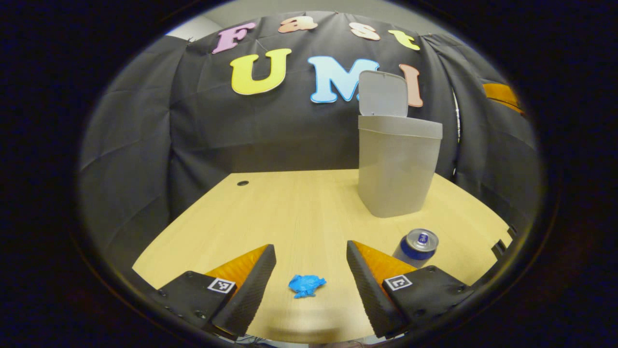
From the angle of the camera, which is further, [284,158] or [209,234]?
[284,158]

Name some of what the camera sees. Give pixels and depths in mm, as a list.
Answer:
- grey desktop bin (398, 164): 339 mm
- blue pop can (417, 247): 162 mm
- blue crumpled paper (306, 284): 207 mm
- wooden table (289, 212): 474 mm

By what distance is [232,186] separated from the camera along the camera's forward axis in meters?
0.688

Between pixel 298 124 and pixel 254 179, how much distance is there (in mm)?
390

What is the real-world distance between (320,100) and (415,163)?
560mm

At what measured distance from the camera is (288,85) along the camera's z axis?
64.5 cm

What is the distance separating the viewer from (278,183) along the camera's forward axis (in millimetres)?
705

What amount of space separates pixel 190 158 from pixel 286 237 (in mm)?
905

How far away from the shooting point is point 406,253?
0.169 metres

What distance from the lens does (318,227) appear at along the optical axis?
0.398m

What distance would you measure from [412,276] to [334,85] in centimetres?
82.8

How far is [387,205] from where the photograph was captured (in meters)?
0.389

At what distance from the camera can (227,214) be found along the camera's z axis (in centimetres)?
46.1

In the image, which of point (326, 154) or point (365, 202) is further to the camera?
point (326, 154)

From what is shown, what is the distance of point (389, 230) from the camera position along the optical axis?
1.157 ft

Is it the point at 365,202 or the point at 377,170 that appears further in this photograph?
the point at 365,202

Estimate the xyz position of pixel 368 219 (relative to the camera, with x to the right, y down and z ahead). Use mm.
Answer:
(177, 134, 415)

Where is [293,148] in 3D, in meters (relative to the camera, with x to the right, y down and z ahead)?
(-0.079, -0.184, 0.797)
